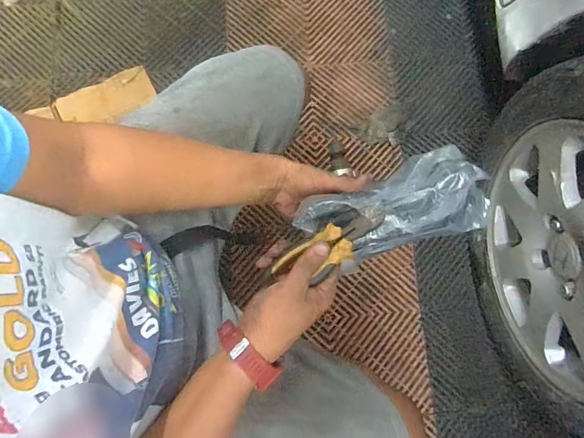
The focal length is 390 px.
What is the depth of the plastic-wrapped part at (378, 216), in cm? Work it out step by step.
Edges: (301, 232), (482, 170)
Real span: about 22.5 cm
Apparent span = sqrt((482 - 301)^2 + (232 - 170)^2) = 191 px
Distance = focal length * real span / apparent span = 390 * 22.5 / 191 = 45.9 cm
